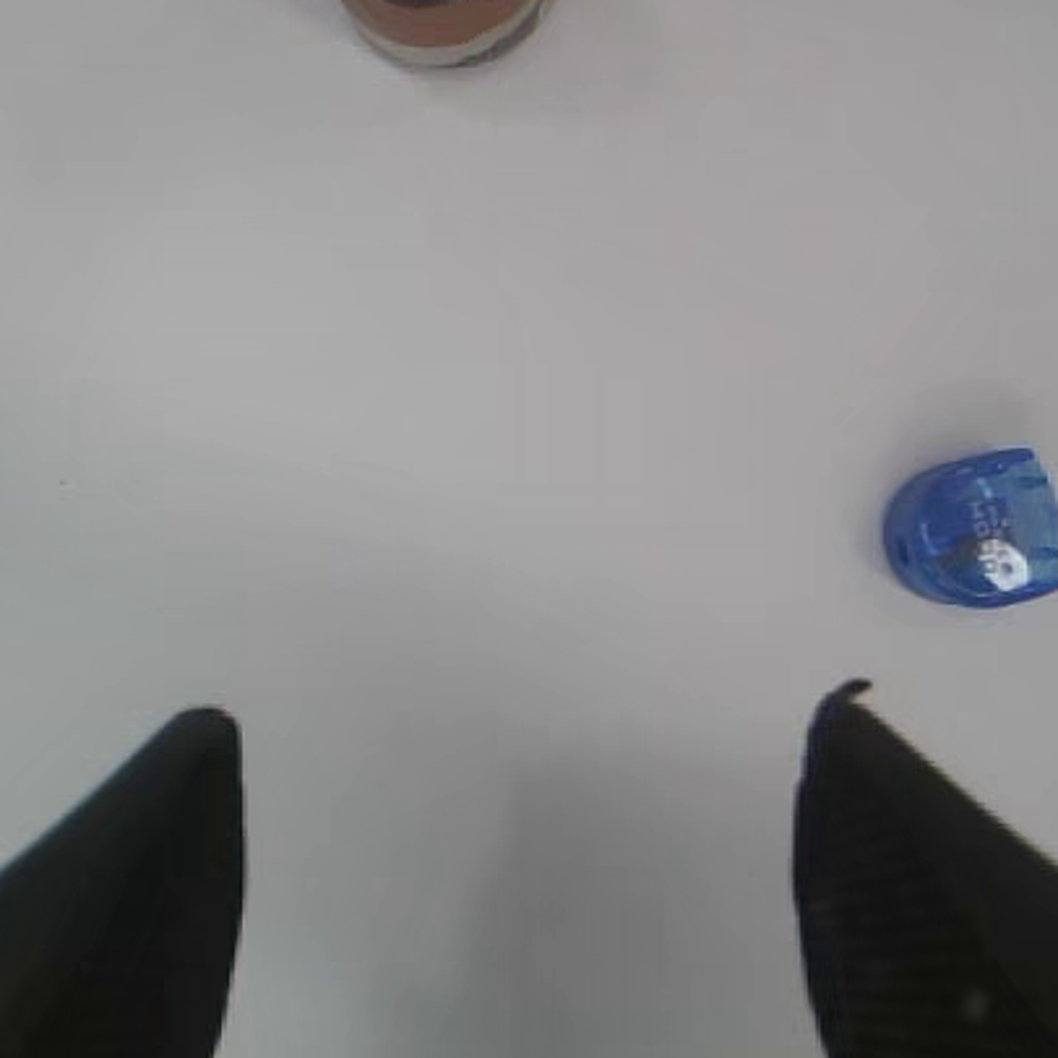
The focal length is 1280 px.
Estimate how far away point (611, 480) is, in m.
0.322
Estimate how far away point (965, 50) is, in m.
0.334
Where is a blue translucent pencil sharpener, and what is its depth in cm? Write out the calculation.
Location: (975, 530)
Endpoints: (956, 461), (992, 605)
Size in pixels = √((992 - 956)² + (605 - 461)²) = 148 px
Real size ≈ 3.5 cm
Depth = focal length × real size / size in pixels = 1280 × 3.5 / 148 = 30.3 cm
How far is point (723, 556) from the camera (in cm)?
32.3
